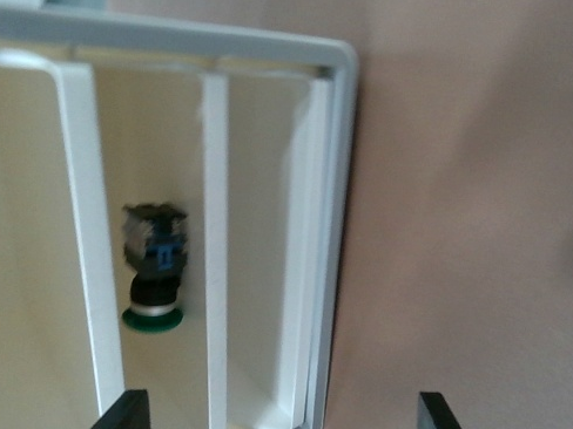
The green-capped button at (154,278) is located 15 cm from the end effector's fingertips.
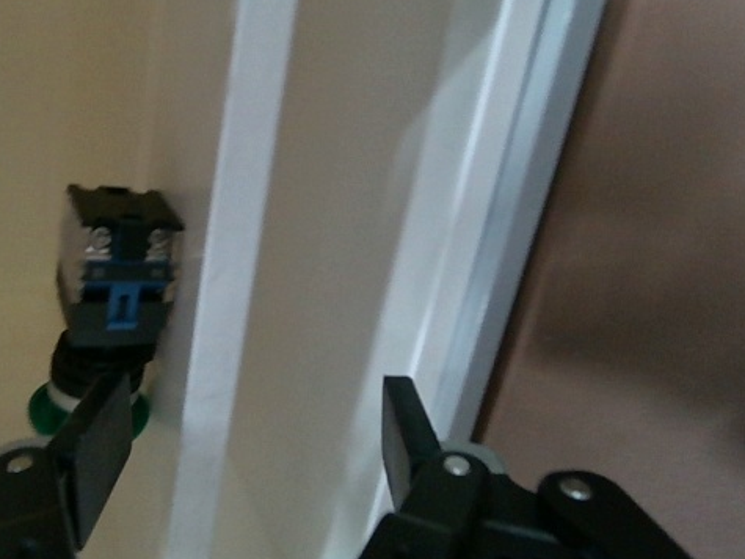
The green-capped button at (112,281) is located 6 cm from the end effector's fingertips.
